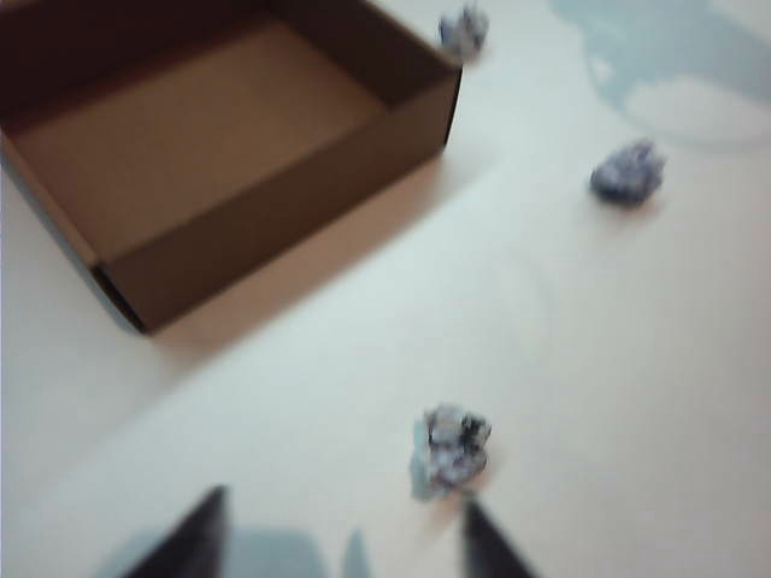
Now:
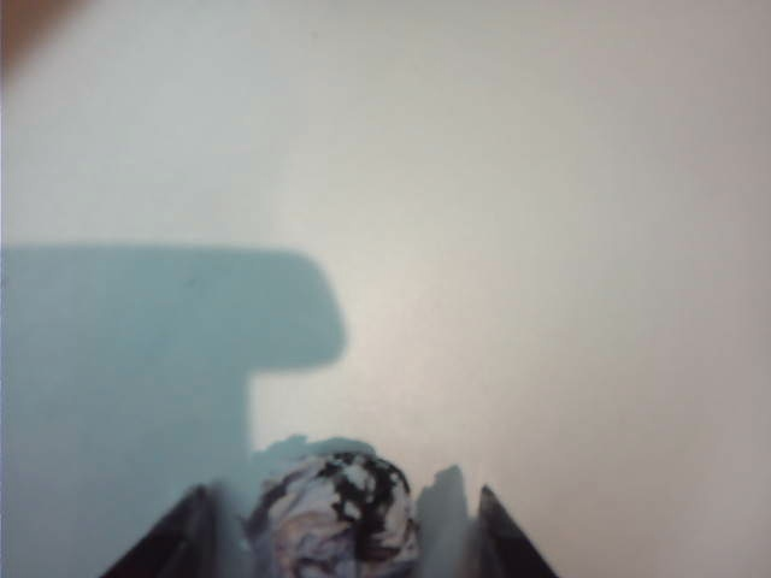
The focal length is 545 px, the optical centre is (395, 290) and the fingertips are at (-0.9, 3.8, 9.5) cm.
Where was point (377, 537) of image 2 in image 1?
[473, 437]
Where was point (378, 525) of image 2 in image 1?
[475, 432]
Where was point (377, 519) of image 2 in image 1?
[475, 430]
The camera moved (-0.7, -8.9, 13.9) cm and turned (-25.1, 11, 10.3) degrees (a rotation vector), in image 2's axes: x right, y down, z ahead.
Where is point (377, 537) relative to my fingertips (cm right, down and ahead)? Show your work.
Same point in image 1: (473, 437)
Lens distortion: small
Corrected for the turn = (473, 437) rotated by (25.1, -11, -10.3) degrees = (369, 188)
Disparity in y = 188 - 537 = -349 px
Pixels from centre = 188 - 290 = -102 px
Depth = (focal length * move down - pixels from centre * move ahead) / disparity = (545 * (-8.9) - (-102) * 13.9) / (-349) = (-4850.5 - (-1417.8)) / (-349) = -3432.7 / (-349) = 9.8 cm
Right of the camera = (x - centre x) * depth / focal length = (377 - 395) * 9.8 / 545 = -0.3 cm
Down from the camera = (y - centre y) * depth / focal length = (537 - 290) * 9.8 / 545 = 4.4 cm
Offset = (right, down, depth) - fingertips = (-0.3, 4.4, 9.8) - (-0.9, 3.8, 9.5) = (0.6, 0.6, 0.3) cm
Is that point where the fingertips would close? yes
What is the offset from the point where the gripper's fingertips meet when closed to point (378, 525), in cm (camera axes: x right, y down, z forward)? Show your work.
Same point in image 1: (475, 432)
Lens distortion: small
Corrected for the turn = (475, 432) rotated by (25.1, -11, -10.3) degrees = (370, 183)
Disparity in y = 183 - 525 = -342 px
Pixels from centre = 183 - 290 = -107 px
Depth = (focal length * move down - pixels from centre * move ahead) / disparity = (545 * (-8.9) - (-107) * 13.9) / (-342) = (-4850.5 - (-1487.3)) / (-342) = -3363.2 / (-342) = 9.8 cm
Right of the camera = (x - centre x) * depth / focal length = (378 - 395) * 9.8 / 545 = -0.3 cm
Down from the camera = (y - centre y) * depth / focal length = (525 - 290) * 9.8 / 545 = 4.2 cm
Offset = (right, down, depth) - fingertips = (-0.3, 4.2, 9.8) - (-0.9, 3.8, 9.5) = (0.6, 0.4, 0.3) cm
Is that point where the fingertips would close? yes
